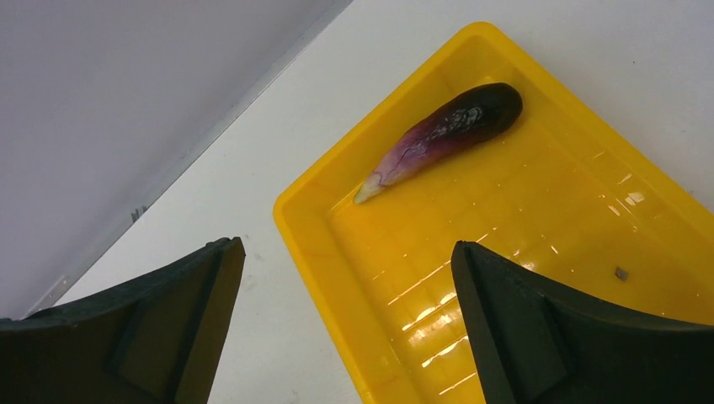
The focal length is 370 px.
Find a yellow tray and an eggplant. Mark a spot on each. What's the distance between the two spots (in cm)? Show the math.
Yellow tray: pixel (551, 194), depth ≈ 28.9 cm
Eggplant: pixel (482, 113), depth ≈ 29.0 cm
Gap in the image plane ≈ 8.5 cm
Depth gap = 29.0 - 28.9 = 0.1 cm
Distance = √(gap in the image plane² + depth gap²) = √(8.5² + 0.1²) = 8.5 cm
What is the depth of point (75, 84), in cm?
39.3
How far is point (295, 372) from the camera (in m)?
0.373
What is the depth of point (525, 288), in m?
0.091
